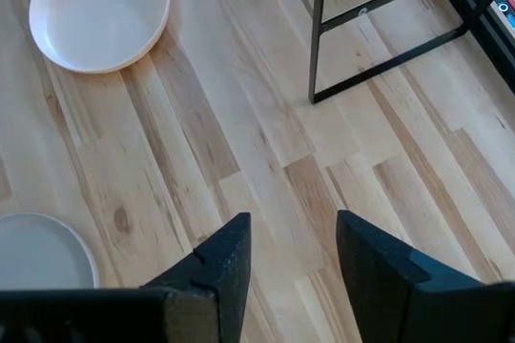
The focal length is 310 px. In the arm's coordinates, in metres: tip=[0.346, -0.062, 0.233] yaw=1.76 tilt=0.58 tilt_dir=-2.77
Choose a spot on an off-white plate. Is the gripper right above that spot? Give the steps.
Off-white plate: pixel (95, 34)
Spot straight below the gripper: (301, 233)
Error right in the picture ≈ -0.267 m
Error up in the picture ≈ 0.257 m
Picture right, in the arm's axes = (cos(yaw), sin(yaw)) = (cos(1.76), sin(1.76)) = (-0.188, 0.982)
Picture up, in the arm's axes = (-sin(yaw), cos(yaw)) = (-0.982, -0.188)
Move = error right · picture right + error up · picture up = -0.267 · (-0.188, 0.982) + 0.257 · (-0.982, -0.188) = (-0.202, -0.311) m
Goal = tip + move = (0.346, -0.062) + (-0.202, -0.311) = (0.144, -0.373) m
Length of the move = √((-0.202)² + (-0.311)²) = 0.371 m
Lined up (within 0.02 m)? 0.371 ≥ 0.02, so no
